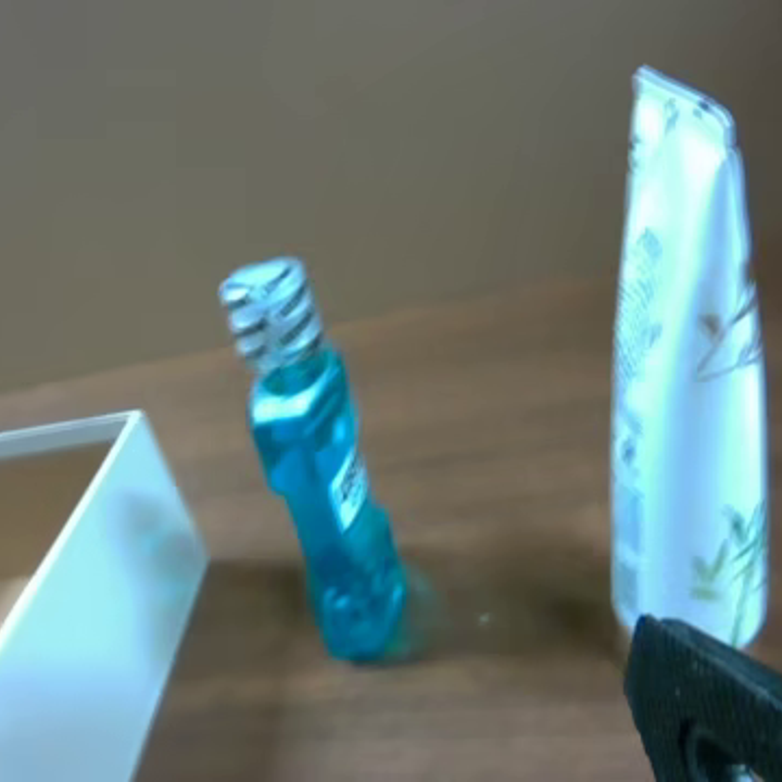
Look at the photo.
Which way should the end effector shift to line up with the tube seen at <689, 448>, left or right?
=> Right.
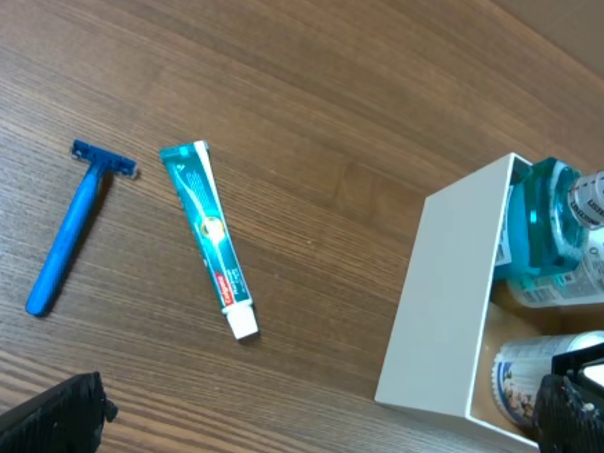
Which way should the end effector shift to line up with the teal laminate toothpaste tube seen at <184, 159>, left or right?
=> Left.
